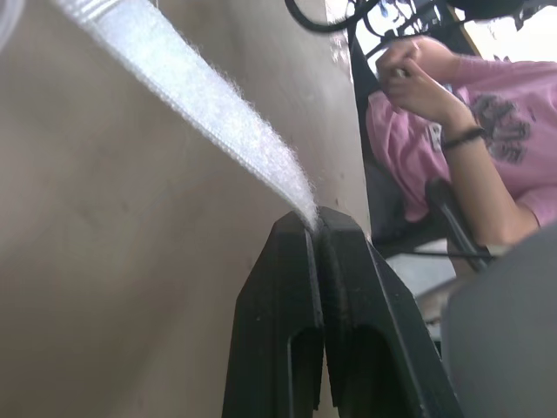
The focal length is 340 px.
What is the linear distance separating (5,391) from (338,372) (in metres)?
0.066

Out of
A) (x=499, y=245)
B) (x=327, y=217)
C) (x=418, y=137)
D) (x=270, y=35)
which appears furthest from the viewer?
(x=418, y=137)

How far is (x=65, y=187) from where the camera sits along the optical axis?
92 mm

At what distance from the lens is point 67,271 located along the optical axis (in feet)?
0.274

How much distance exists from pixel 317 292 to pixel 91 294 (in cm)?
5.8

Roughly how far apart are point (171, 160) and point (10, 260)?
0.056 meters

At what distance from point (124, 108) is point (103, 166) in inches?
0.97

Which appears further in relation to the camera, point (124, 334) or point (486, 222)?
point (486, 222)

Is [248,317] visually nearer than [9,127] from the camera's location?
Yes

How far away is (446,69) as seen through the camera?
820mm

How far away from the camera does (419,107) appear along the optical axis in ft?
1.934

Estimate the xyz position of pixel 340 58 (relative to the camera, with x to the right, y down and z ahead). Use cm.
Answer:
(4.9, -12.1, 27.9)

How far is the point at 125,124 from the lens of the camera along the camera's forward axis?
0.112 m

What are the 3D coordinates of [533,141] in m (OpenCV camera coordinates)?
(0.486, -0.126, 0.654)

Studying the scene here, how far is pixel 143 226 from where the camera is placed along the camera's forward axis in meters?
0.102

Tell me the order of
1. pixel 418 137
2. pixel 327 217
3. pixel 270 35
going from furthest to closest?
pixel 418 137 → pixel 270 35 → pixel 327 217

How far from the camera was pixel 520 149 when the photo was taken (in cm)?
66.1

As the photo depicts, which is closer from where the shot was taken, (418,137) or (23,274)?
(23,274)

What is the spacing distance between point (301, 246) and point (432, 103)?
0.594 m

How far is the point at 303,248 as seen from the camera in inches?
2.83

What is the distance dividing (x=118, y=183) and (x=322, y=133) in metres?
0.130

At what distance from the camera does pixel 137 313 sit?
0.090m

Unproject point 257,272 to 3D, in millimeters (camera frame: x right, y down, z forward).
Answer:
(-5, 13, 70)
